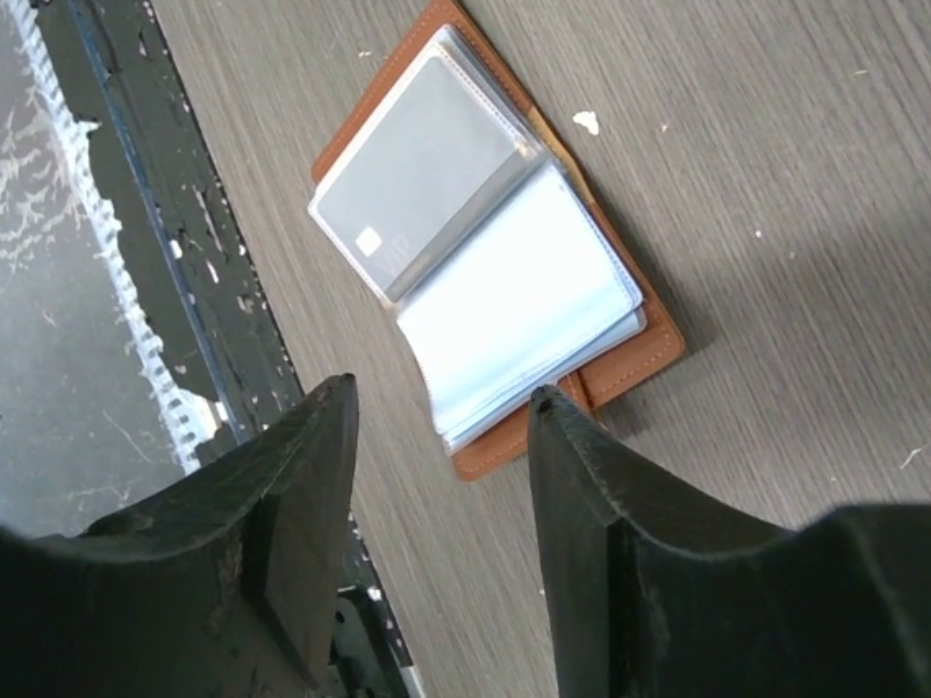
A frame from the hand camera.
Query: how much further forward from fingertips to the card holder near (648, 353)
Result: 5.2 cm
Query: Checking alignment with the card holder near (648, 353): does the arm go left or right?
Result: right
